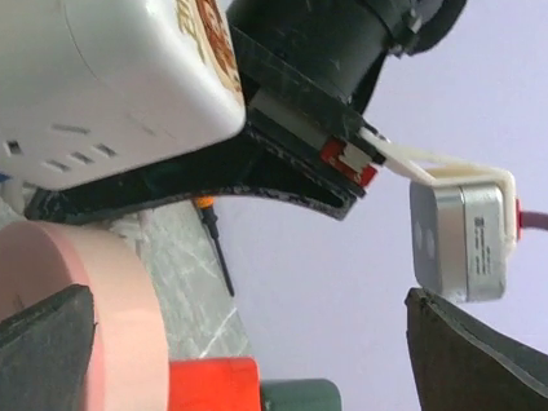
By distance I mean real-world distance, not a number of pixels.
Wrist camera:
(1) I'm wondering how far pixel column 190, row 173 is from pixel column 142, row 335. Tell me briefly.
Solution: Best guess: 65 millimeters.
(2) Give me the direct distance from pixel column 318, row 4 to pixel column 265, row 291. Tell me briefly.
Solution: Best guess: 509 millimeters.
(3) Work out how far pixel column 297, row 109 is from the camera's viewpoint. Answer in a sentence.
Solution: The camera is 180 millimeters from pixel column 297, row 109.
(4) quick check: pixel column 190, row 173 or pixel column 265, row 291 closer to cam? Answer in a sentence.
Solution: Pixel column 190, row 173 is closest.
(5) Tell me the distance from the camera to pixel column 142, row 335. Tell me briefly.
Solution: Looks like 165 millimeters.
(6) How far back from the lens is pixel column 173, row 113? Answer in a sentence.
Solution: Its depth is about 113 millimeters.
